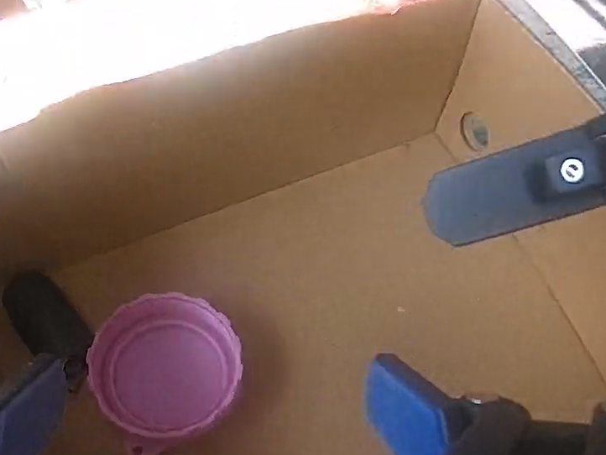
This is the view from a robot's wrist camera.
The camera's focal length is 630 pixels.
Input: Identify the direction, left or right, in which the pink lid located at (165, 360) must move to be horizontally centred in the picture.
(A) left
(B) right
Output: B
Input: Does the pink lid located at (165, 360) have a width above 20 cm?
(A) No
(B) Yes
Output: A
